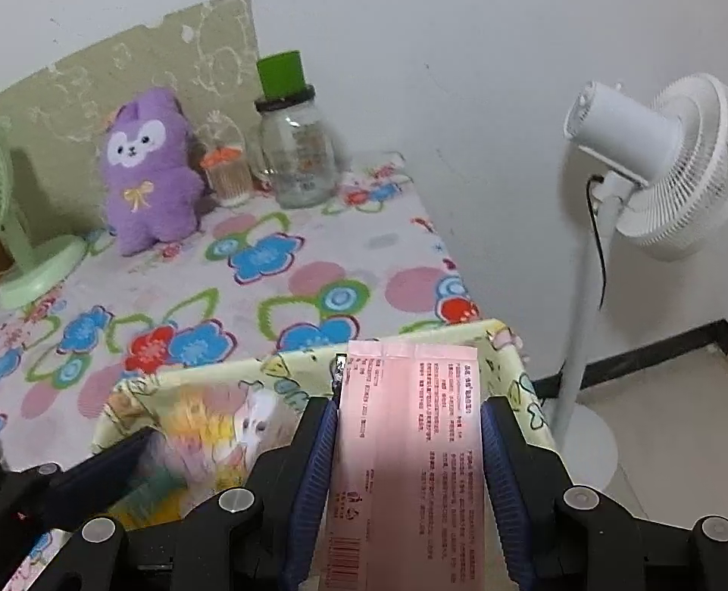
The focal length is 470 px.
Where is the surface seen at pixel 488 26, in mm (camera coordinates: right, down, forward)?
(175, -397, 588)

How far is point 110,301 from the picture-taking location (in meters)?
0.490

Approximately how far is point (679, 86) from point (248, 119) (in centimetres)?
64.6

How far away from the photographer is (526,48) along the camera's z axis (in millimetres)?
609

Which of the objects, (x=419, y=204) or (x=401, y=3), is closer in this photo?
(x=419, y=204)

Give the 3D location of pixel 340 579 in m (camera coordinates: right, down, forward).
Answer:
(-0.007, 0.067, 0.096)

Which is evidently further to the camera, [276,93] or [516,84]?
[516,84]

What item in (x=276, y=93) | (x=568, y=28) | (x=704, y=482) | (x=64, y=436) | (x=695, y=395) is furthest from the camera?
(x=695, y=395)

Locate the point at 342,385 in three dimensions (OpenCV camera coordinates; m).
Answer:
(-0.006, 0.026, 0.131)

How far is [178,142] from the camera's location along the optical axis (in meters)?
0.566

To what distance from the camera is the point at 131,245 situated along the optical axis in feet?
1.853

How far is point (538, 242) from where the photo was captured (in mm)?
816

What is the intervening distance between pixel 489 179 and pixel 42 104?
74.9 centimetres

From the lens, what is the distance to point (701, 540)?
56 mm

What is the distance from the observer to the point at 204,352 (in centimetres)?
38.5

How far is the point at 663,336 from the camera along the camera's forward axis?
1045 millimetres

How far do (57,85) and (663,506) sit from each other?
1.428 meters

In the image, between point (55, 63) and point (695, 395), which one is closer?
point (55, 63)

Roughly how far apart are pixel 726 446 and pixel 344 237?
3.585 ft

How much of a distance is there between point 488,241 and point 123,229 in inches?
23.36

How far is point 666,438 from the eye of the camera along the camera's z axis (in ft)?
3.124

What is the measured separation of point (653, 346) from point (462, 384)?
1200 mm

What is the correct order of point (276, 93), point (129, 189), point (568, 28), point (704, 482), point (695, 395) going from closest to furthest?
point (276, 93) < point (129, 189) < point (568, 28) < point (704, 482) < point (695, 395)
